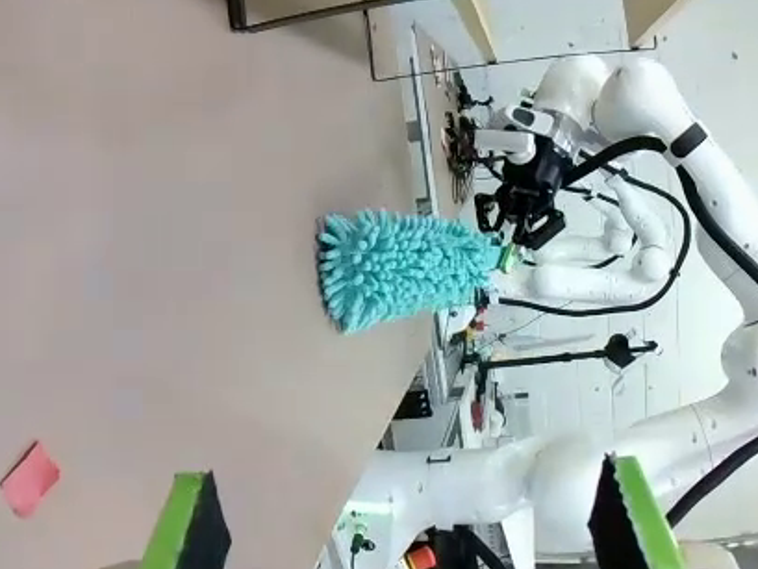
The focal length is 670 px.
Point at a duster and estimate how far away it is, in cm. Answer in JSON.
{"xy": [401, 267], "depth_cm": 62.0}
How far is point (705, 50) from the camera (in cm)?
323.1
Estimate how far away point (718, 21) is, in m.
3.184
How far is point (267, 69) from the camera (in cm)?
47.9
